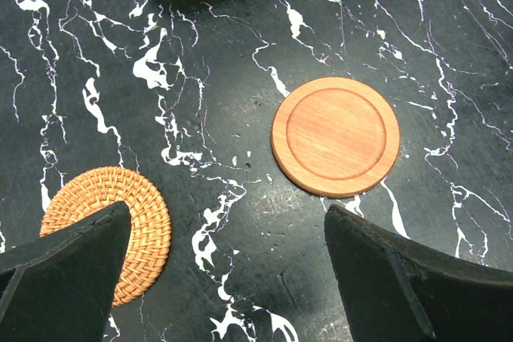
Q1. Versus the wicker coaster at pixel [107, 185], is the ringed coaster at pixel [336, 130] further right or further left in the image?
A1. right

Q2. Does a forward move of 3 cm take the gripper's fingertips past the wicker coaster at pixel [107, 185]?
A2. no

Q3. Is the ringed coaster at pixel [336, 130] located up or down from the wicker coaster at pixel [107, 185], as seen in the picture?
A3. up

